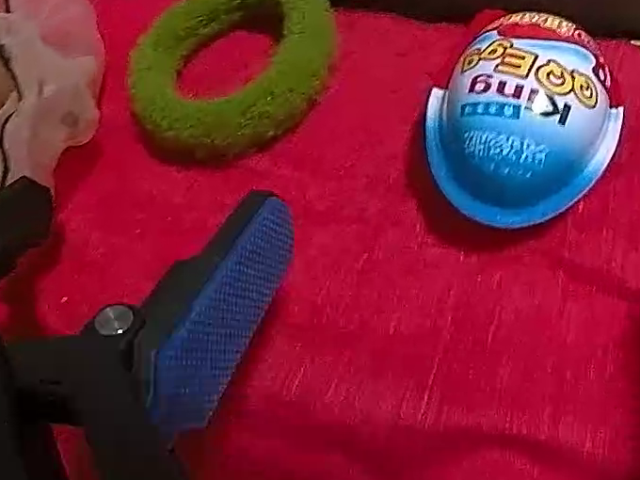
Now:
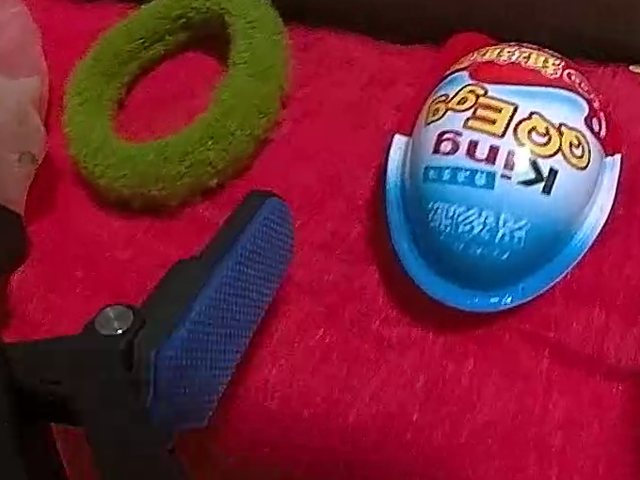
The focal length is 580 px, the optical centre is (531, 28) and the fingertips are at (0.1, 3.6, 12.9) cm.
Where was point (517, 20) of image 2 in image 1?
[534, 1]
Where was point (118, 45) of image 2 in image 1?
[178, 22]
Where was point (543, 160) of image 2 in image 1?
[559, 97]
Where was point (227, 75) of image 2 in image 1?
[281, 44]
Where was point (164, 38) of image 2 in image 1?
[220, 16]
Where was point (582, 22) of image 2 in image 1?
[589, 4]
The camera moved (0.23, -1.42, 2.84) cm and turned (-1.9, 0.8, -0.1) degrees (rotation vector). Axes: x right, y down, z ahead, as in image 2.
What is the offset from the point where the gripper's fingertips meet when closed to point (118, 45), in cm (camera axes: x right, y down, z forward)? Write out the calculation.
Same point in image 1: (178, 22)
Lens distortion: too large to triangulate
Depth: about 15.2 cm
Right of the camera: about -13.3 cm
Down from the camera: about 0.6 cm
From the fingertips = (right, down, depth) - fingertips = (-13.3, 0.6, 15.2) - (0.1, 3.6, 12.9) = (-13.4, -3.0, 2.3) cm
Would closing now pinch that exact spot? no
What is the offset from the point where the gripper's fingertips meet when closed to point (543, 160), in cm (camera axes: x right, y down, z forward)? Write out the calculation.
Same point in image 1: (559, 97)
Lens distortion: small
Without the rotation = (559, 97) rotated by (1.9, -0.8, 0.1) degrees = (551, 78)
Shift in y = 78 - 160 = -82 px
Pixels from centre = 78 - 28 = 50 px
Depth = (focal length * move down - pixels from centre * move ahead) / shift = (580 * (-1.42) - 50 * 2.84) / (-82) = (-823.6 - 142) / (-82) = -965.6 / (-82) = 11.8 cm
Right of the camera = (x - centre x) * depth / focal length = (543 - 531) * 11.8 / 580 = 0.2 cm
Down from the camera = (y - centre y) * depth / focal length = (160 - 28) * 11.8 / 580 = 2.7 cm
From the fingertips = (right, down, depth) - fingertips = (0.2, 2.7, 11.8) - (0.1, 3.6, 12.9) = (0.1, -0.9, -1.1) cm
Would closing now pinch that exact spot? maybe
